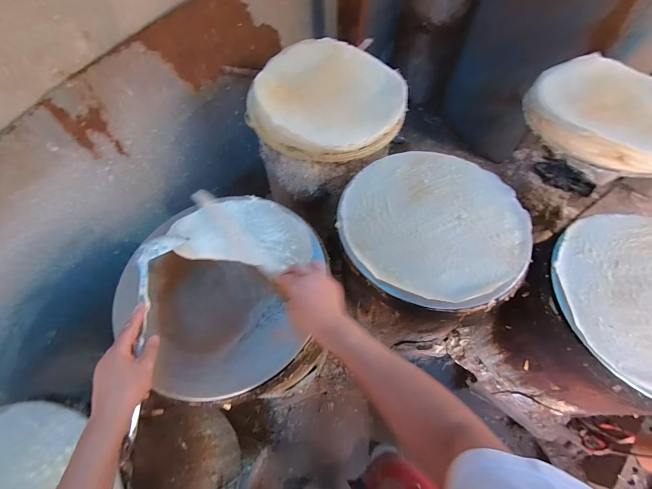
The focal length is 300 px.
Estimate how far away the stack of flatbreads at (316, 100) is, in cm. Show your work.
Endpoints: (246, 100), (407, 100)
Physical span ≈ 41.0 cm
Span in pixels = 407 − 246 = 161 px
Depth = focal length × physical span / span in pixels = 300 × 41.0 / 161 = 76.4 cm
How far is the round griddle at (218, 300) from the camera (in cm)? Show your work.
Endpoints: (128, 259), (325, 259)
Physical span ≈ 35.1 cm
Span in pixels = 325 − 128 = 197 px
Depth = focal length × physical span / span in pixels = 300 × 35.1 / 197 = 53.5 cm
